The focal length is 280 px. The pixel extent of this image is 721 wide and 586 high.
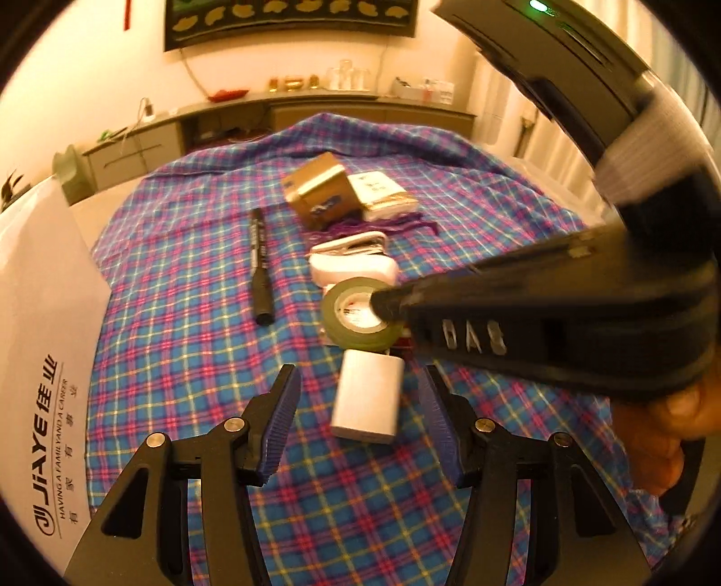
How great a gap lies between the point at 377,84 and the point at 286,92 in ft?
1.90

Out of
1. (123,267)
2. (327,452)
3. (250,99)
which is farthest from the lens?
(250,99)

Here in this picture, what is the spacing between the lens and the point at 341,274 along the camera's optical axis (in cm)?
17.8

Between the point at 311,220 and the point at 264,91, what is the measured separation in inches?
62.55

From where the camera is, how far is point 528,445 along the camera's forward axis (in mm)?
64

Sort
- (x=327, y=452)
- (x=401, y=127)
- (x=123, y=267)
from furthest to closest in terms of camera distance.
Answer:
1. (x=401, y=127)
2. (x=123, y=267)
3. (x=327, y=452)

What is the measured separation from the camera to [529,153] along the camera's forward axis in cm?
137.0

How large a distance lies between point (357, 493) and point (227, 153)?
1.295ft

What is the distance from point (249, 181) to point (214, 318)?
0.708 ft

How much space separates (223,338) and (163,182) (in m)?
0.30

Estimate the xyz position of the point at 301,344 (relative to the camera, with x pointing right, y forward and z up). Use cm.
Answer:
(-3.2, 16.1, -2.7)

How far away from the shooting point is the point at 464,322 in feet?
0.18

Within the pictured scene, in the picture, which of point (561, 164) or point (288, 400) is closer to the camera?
point (288, 400)

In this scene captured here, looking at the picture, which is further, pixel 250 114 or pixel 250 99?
pixel 250 114

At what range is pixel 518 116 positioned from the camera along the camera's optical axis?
122.8 cm

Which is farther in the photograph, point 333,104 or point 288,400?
point 333,104

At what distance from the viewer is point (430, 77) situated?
1.34 metres

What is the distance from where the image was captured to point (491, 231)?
259 millimetres

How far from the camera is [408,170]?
35.0 cm

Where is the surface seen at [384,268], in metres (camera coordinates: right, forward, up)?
(0.018, 0.178, 0.019)

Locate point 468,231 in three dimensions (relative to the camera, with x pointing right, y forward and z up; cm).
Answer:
(11.3, 25.9, 6.7)

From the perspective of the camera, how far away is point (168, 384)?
132mm
